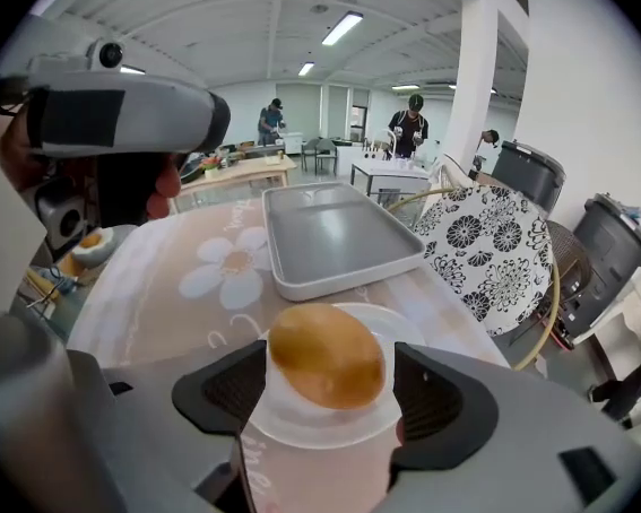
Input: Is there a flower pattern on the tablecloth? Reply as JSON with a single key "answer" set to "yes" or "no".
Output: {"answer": "yes"}
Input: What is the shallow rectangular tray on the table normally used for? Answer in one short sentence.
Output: It is normally used for holding or carrying items such as food.
Input: Give the 3D distance separating the spot at x=304, y=194 and the plate at x=397, y=318.
Output: 0.33 metres
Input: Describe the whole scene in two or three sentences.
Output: A gripper's two black-tipped jaws are positioned around a golden-brown, bread-like item on a white plate, with a grey tray behind it on a patterned tablecloth. Another gripper device held in a hand is visible at the upper left. In the background is a bright white room with people standing near other tables, some chairs and large dark bins.
